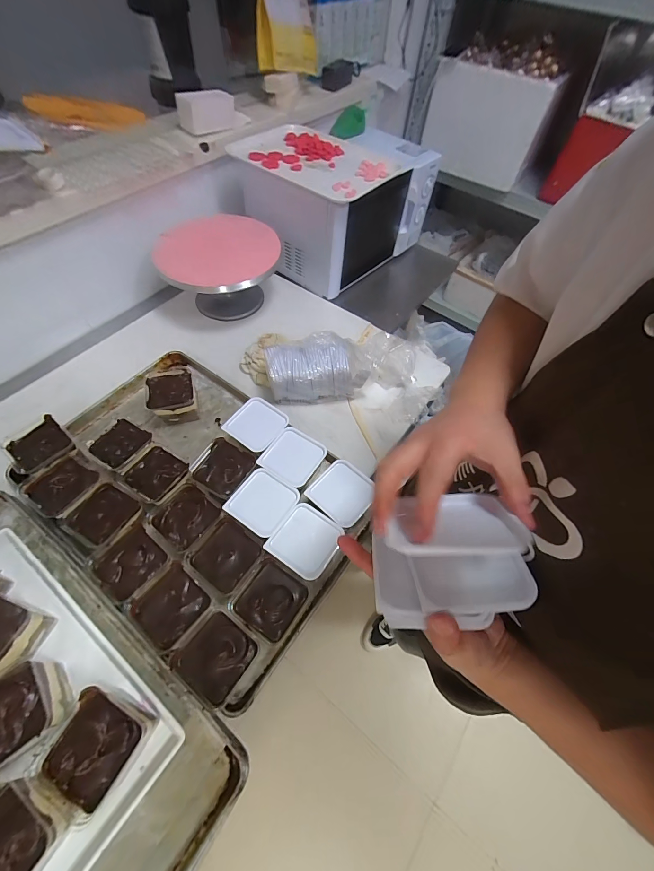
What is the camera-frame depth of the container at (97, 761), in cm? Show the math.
Opposite edges: (126, 698), (56, 795)
Physical size across the line of sight ≈ 13.9 cm
Size in the image = √((126 − 56)² + (795 − 698)²) = 120 px
Focal length ≈ 330 px
Distance = focal length × physical size ÷ size in the image = 330 × 13.9 ÷ 120 = 38.2 cm
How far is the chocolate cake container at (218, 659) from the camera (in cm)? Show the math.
Opposite edges: (241, 629), (189, 687)
Physical size across the line of sight ≈ 10.6 cm
Size in the image = √((241 − 189)² + (687 − 629)²) = 78 px
Distance = focal length × physical size ÷ size in the image = 330 × 10.6 ÷ 78 = 44.8 cm
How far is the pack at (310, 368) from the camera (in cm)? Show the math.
Opposite edges: (265, 366), (351, 366)
Physical size across the line of sight ≈ 18.8 cm
Size in the image = 351 − 265 = 86 px
Distance = focal length × physical size ÷ size in the image = 330 × 18.8 ÷ 86 = 72.1 cm
